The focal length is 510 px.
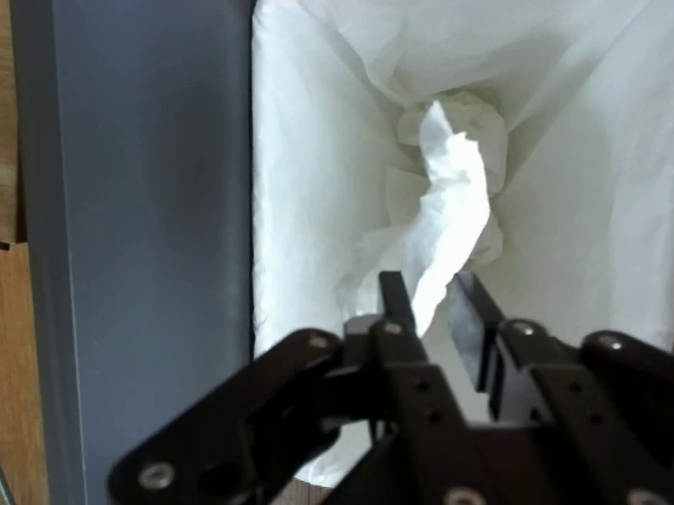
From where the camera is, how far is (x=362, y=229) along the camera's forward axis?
0.54m

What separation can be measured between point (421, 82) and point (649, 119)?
0.874 feet

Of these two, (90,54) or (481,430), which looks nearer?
(481,430)

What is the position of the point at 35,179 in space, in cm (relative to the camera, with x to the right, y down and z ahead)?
(-11.4, -2.8, 19.3)

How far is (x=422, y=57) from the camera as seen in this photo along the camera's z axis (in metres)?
0.47

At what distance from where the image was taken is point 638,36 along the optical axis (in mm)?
328

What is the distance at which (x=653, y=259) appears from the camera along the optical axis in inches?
12.51

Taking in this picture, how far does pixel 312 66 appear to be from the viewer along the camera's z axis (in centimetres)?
40.2

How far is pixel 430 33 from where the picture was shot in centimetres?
41.5

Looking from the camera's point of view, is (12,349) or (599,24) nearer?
(599,24)

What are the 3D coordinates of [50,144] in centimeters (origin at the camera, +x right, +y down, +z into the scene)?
(-10.6, -4.0, 19.0)

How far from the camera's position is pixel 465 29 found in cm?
41.1

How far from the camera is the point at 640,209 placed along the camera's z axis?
1.056 ft

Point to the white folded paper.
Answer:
[457,196]

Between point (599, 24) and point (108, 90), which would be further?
point (599, 24)

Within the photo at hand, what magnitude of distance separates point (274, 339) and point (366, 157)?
24.4cm

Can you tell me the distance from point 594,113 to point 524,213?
0.22 meters

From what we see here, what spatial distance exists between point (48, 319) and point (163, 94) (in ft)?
0.39
